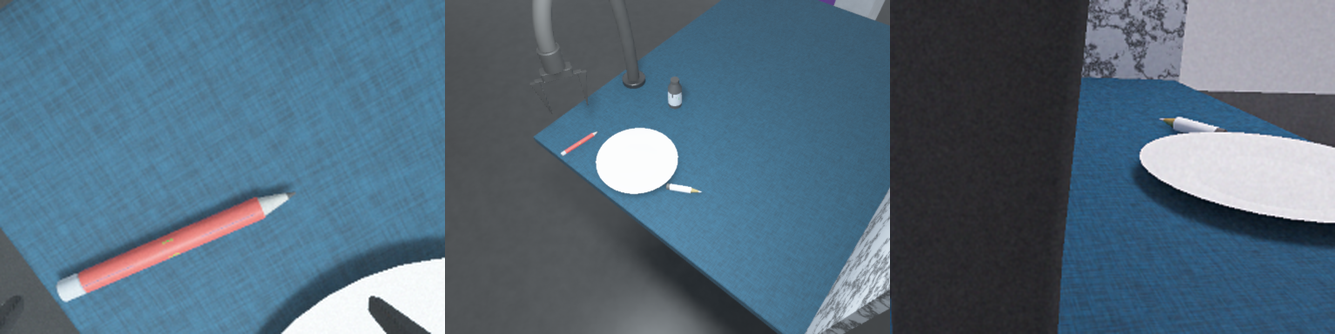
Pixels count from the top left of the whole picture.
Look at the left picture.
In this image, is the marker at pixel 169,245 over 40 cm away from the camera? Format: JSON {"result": false}
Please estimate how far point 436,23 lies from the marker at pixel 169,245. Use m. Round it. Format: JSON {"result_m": 0.19}
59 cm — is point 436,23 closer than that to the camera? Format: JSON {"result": true}
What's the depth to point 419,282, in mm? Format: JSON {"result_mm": 301}
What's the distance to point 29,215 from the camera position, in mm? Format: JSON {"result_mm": 279}
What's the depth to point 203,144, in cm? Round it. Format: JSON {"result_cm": 28}
